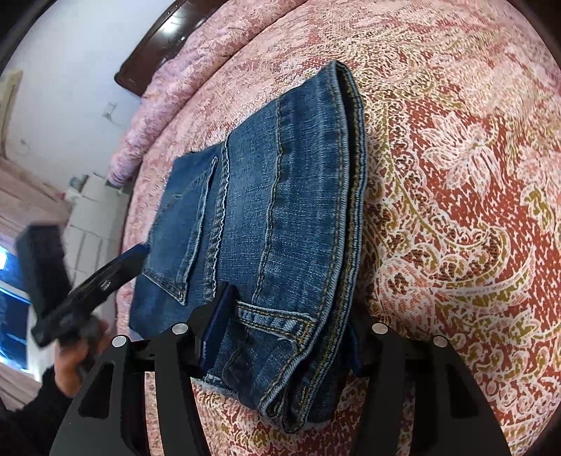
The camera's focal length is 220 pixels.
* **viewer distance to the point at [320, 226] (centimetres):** 9.0
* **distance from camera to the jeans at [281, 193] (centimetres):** 10.7
